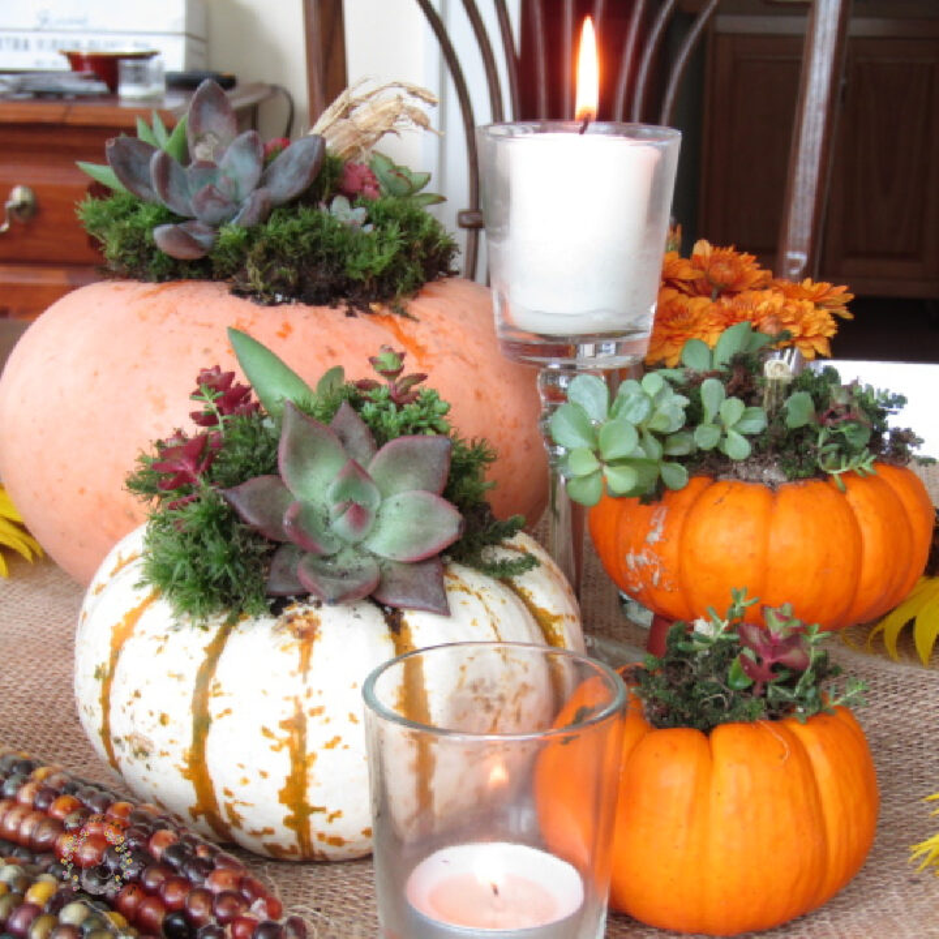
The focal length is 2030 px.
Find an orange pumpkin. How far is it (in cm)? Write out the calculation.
Pixel: (772, 544)
Opposite edges: (597, 549), (929, 541)
Size in pixels = sqrt((929 - 597)**2 + (549 - 541)**2) = 332 px
Actual size ~ 9.5 cm
Distance = focal length * actual size / size in pixels = 2030 * 9.5 / 332 = 58.1 cm
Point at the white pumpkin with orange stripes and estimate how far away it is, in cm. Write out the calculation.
Pixel: (271, 695)
Opposite edges: (88, 734), (581, 633)
Size in pixels = sqrt((581 - 88)**2 + (734 - 633)**2) = 503 px
Actual size ~ 12.4 cm
Distance = focal length * actual size / size in pixels = 2030 * 12.4 / 503 = 50.0 cm
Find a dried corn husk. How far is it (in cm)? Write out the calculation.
Pixel: (372, 116)
Opposite edges: (311, 132), (434, 95)
Size in pixels = sqrt((434 - 311)**2 + (132 - 95)**2) = 128 px
Actual size ~ 4.2 cm
Distance = focal length * actual size / size in pixels = 2030 * 4.2 / 128 = 66.6 cm
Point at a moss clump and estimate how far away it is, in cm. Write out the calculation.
Pixel: (741, 672)
Opposite edges: (631, 680), (861, 682)
Size in pixels = sqrt((861 - 631)**2 + (682 - 680)**2) = 230 px
Actual size ~ 5.5 cm
Distance = focal length * actual size / size in pixels = 2030 * 5.5 / 230 = 48.5 cm
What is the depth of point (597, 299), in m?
0.574
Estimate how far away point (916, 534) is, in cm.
60.0
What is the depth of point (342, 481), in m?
0.487
